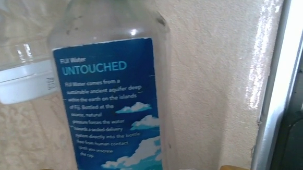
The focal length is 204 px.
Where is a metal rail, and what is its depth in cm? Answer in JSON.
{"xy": [276, 82], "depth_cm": 11.6}
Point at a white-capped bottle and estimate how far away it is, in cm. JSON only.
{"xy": [22, 82], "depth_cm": 9.8}
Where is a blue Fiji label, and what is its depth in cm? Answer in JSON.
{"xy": [113, 113], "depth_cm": 7.8}
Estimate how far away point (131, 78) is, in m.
0.075
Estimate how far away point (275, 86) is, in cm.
11.7
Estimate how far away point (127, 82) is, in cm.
7.5
